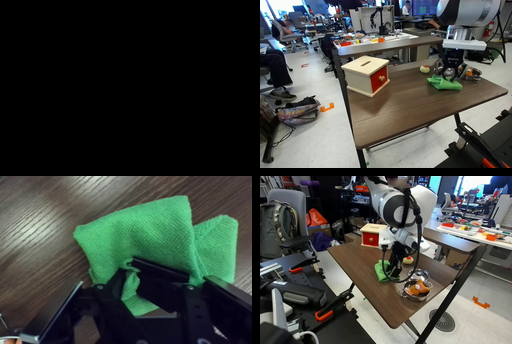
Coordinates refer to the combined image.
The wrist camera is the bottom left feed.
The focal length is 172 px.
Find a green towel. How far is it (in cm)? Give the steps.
Pixel: (152, 231)
Endpoints: (90, 277), (238, 224)
Size in pixels = √((238 − 90)² + (277 − 224)²) = 157 px
Real size ≈ 12.0 cm
Distance = focal length × real size ÷ size in pixels = 172 × 12.0 ÷ 157 = 13.1 cm
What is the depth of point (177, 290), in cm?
12.6
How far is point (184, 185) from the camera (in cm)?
16.7
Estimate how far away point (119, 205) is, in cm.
16.7
